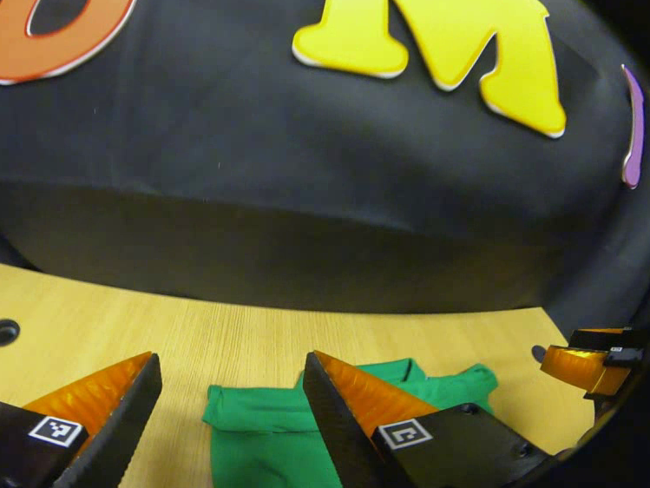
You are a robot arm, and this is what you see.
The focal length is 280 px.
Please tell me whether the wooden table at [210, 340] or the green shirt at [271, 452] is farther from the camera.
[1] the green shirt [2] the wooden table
2
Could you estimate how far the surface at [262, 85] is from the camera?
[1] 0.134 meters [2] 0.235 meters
2
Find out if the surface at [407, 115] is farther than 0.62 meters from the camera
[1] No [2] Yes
1
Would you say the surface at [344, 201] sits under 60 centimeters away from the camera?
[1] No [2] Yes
2
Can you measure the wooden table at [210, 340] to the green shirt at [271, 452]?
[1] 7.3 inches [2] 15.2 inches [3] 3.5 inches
1
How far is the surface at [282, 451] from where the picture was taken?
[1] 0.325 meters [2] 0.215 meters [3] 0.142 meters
2
